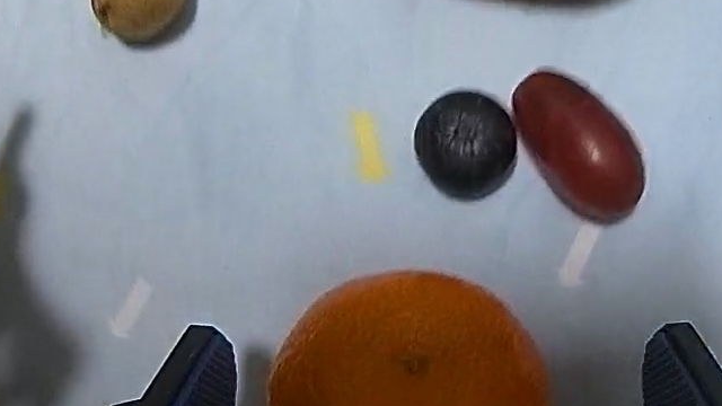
<question>Does a tool sliding straight from the blueberry near (465, 146) to the red grape near (578, 142) move toward the image's right edge?
1: yes 2: no</question>
<answer>1</answer>
<question>To grab the blueberry near (465, 146) from the side while staying clear of the red grape near (578, 142), approach from its right or left side, camera's view?
1: left 2: right</question>
<answer>1</answer>
